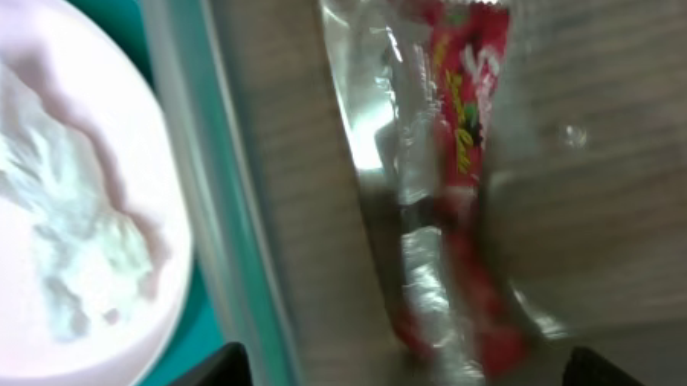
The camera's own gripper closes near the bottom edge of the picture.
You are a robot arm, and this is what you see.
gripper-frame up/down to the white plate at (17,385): 4 in down
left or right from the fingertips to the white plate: Left
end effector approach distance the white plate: 3 in
